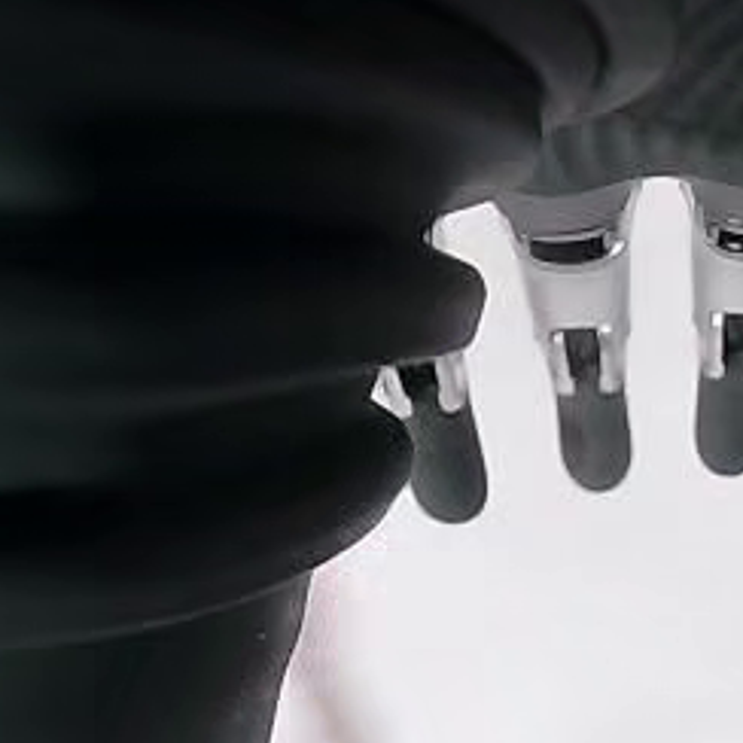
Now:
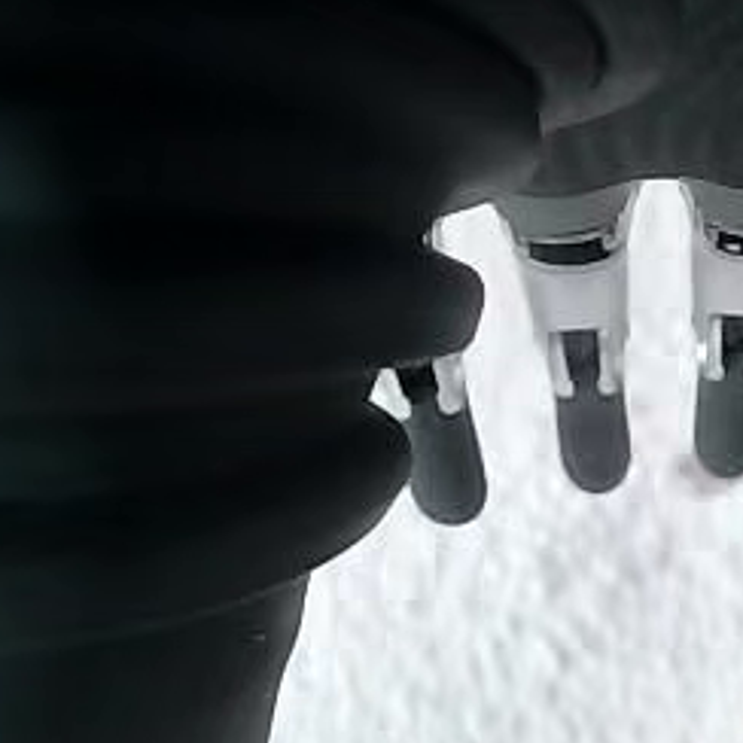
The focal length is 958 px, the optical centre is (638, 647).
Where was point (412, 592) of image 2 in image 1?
out of view
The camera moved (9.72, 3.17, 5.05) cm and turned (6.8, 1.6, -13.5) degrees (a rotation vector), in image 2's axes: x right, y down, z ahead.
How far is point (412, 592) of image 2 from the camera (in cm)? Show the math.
In image 1: out of view, so can't triangulate
Estimated depth ≈ 23.5 cm
